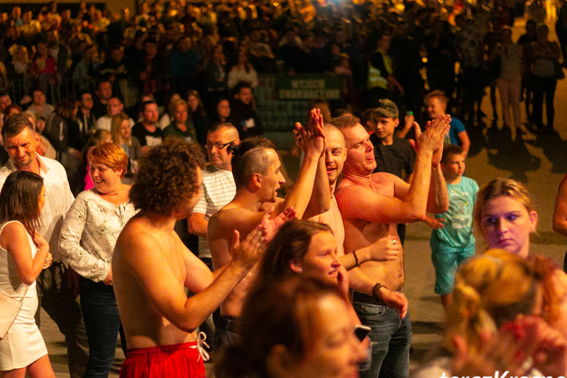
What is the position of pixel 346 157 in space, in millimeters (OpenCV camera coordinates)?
(363, -178, 4536)

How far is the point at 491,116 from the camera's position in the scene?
1691 cm

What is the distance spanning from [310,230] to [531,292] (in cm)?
118

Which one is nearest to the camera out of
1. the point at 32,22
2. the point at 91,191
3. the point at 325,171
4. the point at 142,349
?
the point at 142,349

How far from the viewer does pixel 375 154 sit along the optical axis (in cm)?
724

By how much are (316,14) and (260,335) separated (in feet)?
53.6

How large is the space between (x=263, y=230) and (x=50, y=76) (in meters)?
13.7

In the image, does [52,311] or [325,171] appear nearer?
[325,171]

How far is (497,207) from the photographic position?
330 cm

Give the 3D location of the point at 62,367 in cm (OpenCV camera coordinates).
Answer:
(-177, 143, 637)

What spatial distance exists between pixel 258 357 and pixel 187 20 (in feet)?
58.9

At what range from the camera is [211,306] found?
3.20 metres

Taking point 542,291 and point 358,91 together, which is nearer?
point 542,291

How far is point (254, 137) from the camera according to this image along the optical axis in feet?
13.8

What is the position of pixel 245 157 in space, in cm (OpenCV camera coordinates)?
(-19, -16, 402)

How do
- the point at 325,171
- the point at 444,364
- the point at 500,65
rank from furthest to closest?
1. the point at 500,65
2. the point at 325,171
3. the point at 444,364

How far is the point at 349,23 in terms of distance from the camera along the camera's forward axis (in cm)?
1674

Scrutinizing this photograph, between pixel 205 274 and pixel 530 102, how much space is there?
14.5 m

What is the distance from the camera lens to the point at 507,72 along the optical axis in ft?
47.5

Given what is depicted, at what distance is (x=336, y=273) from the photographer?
10.6 ft

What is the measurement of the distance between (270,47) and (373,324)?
13455 mm

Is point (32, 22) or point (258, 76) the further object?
point (32, 22)

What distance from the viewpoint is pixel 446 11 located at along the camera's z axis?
1829cm
